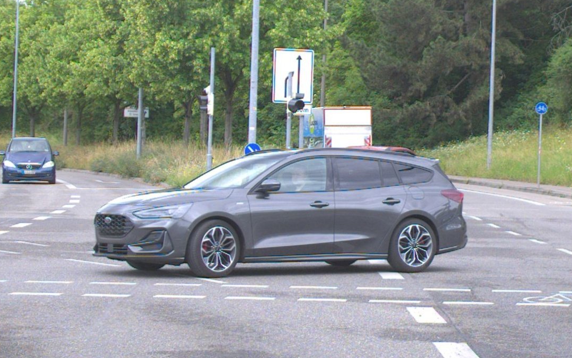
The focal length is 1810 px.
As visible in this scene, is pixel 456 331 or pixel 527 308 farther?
pixel 527 308

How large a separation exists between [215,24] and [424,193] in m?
41.7

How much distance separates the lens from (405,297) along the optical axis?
17.9 m

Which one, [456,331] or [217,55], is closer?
[456,331]

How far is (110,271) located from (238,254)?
189 cm

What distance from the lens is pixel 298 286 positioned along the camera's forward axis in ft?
63.5

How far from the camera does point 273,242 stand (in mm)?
20477

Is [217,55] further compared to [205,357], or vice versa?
[217,55]

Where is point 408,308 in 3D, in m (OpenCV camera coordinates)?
(1.12, 1.18, 16.61)

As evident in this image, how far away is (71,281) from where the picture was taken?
63.8 feet

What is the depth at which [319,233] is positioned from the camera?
20777 millimetres

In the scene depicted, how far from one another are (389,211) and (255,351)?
27.8ft

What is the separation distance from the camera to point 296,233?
67.6 feet

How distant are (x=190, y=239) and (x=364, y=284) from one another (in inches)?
80.3

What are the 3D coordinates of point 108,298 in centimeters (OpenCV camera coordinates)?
(-169, 114, 1738)

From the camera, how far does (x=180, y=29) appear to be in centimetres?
6234

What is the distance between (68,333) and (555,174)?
194 ft

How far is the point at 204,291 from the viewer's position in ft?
59.8

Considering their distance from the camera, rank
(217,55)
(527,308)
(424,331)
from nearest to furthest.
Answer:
1. (424,331)
2. (527,308)
3. (217,55)

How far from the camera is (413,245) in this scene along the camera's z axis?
70.3 ft

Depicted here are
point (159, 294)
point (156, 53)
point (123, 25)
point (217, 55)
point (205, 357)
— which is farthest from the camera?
point (123, 25)

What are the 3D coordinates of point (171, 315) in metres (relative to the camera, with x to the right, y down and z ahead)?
(-0.98, 1.16, 15.58)

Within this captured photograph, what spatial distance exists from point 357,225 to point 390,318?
211 inches
